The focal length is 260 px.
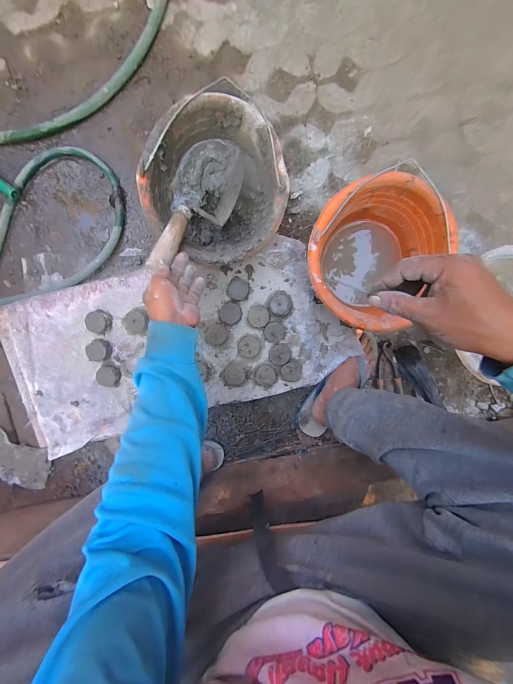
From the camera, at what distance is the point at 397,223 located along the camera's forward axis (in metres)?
0.521

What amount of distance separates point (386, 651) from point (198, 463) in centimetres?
24.8

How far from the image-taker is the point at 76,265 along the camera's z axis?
0.602 meters

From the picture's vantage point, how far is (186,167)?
492mm

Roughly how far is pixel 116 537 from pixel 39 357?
465mm

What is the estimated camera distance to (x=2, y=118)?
55.7cm

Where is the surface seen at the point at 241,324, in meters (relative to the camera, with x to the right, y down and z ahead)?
(-0.032, -0.038, 0.557)

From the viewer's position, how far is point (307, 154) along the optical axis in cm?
58.0

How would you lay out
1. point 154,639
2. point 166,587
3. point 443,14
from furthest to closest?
point 443,14 > point 166,587 > point 154,639

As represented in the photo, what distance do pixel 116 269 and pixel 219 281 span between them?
0.256 m

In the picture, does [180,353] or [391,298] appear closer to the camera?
[391,298]

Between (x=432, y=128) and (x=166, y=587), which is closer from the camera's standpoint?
(x=166, y=587)

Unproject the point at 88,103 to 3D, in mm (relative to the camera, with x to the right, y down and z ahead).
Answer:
(-348, -493, 548)

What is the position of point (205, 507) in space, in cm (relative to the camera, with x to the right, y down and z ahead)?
(-10.9, 34.8, 55.8)

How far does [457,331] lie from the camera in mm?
227

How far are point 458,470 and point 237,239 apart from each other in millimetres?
503

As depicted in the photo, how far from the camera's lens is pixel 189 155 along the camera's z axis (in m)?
0.487

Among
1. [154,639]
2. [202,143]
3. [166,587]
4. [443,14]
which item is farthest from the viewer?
[443,14]

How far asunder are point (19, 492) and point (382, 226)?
3.456 ft

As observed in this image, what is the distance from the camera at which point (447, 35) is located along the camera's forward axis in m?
0.552

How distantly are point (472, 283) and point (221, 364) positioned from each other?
443 millimetres

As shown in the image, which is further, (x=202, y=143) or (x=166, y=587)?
(x=202, y=143)

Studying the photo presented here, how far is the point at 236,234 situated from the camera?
0.547 m
